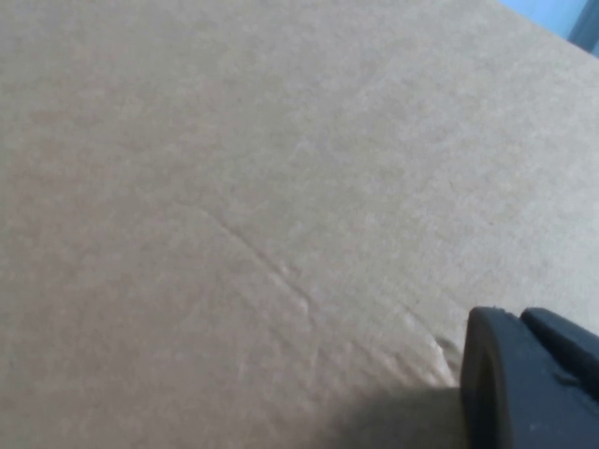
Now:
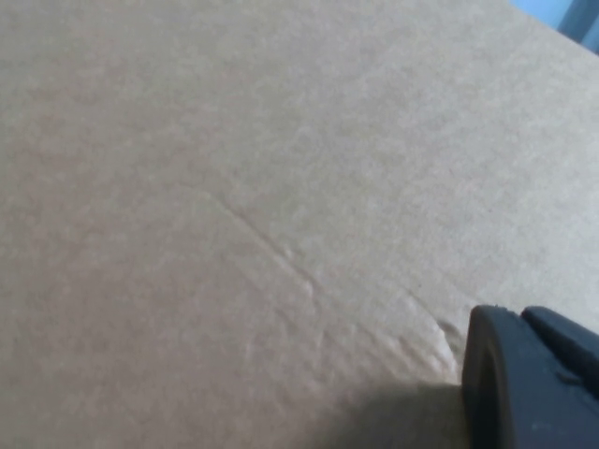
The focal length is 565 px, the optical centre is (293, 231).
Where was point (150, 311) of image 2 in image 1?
[144, 331]
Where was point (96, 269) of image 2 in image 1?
[92, 290]
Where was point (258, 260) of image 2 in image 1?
[254, 278]
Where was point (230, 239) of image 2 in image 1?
[226, 258]
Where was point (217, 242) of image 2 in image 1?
[213, 261]
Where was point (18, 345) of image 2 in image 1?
[13, 367]
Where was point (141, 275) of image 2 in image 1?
[136, 295]
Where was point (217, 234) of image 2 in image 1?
[213, 252]
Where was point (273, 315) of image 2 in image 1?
[268, 334]
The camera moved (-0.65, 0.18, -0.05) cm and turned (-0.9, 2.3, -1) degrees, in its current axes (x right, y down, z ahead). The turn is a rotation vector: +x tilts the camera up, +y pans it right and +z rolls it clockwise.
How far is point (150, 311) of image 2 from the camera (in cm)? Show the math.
Same point in image 1: (144, 331)
Lens distortion: small
Without the rotation = (144, 331) rotated by (0.9, -2.3, 1) degrees = (118, 320)
Disparity in x = 118 − 150 = -32 px
Pixels from centre = 118 − 293 = -175 px
Depth = (focal length × move right − pixels from centre × move ahead) ÷ disparity = (565 × (-0.65) − (-175) × (-0.05)) ÷ (-32) = (-367.25 − 8.75) ÷ (-32) = -376 ÷ (-32) = 11.8 cm
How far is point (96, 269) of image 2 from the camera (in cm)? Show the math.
Same point in image 1: (92, 290)
Lens distortion: small
Without the rotation = (92, 290) rotated by (0.9, -2.3, 1) degrees = (65, 278)
Disparity in x = 65 − 96 = -31 px
Pixels from centre = 65 − 293 = -228 px
Depth = (focal length × move right − pixels from centre × move ahead) ÷ disparity = (565 × (-0.65) − (-228) × (-0.05)) ÷ (-31) = (-367.25 − 11.4) ÷ (-31) = -378.65 ÷ (-31) = 12.2 cm
